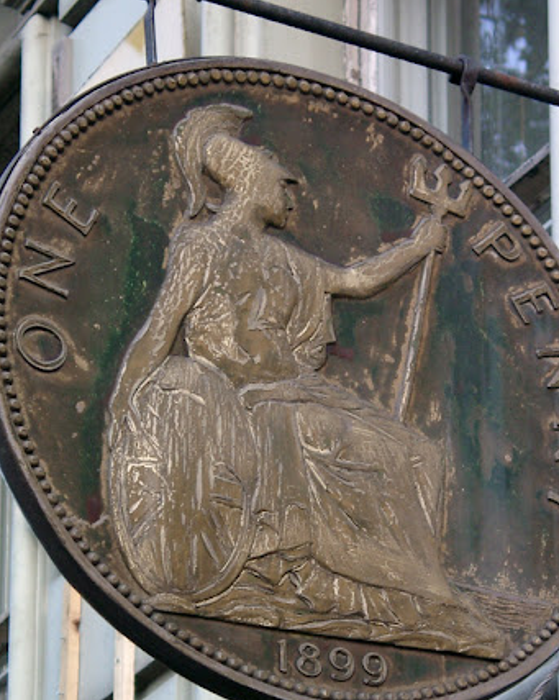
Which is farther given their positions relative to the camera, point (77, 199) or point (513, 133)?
point (513, 133)

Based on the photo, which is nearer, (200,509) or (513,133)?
(200,509)

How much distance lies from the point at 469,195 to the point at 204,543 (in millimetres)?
1096

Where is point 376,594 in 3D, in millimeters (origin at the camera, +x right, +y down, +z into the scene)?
(193, 487, 4795)

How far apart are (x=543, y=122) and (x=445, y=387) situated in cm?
229

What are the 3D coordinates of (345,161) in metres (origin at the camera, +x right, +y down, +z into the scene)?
(0.14, -0.41, 5.26)

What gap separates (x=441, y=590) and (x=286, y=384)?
541 millimetres

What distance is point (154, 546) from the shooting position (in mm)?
4629

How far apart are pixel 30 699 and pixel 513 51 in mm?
2689

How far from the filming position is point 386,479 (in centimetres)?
496

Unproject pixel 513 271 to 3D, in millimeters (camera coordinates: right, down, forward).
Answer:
(510, -171, 5242)

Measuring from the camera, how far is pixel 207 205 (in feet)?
16.7

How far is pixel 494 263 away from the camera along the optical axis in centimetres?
525

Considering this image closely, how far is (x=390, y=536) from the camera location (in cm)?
489

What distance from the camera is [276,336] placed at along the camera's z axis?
5.03 meters

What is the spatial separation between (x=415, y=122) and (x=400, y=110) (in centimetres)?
4

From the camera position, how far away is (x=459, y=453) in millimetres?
5052

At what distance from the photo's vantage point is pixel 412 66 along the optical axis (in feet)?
25.5

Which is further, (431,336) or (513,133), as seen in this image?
(513,133)

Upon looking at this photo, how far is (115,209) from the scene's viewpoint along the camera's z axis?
4.95m

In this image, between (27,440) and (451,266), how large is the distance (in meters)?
1.12
